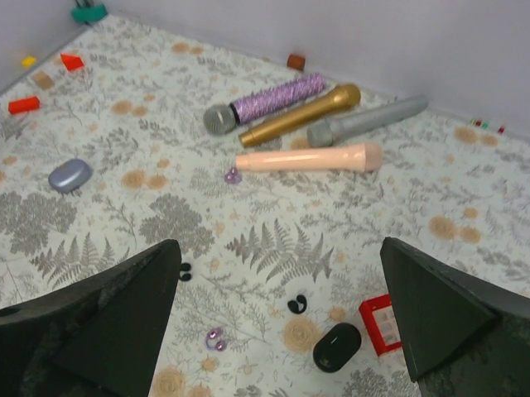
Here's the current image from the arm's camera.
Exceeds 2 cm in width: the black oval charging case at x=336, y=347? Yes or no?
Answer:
Yes.
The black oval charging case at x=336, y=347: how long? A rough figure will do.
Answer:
around 7 cm
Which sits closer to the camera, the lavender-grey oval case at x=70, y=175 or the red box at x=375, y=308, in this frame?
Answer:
It's the red box.
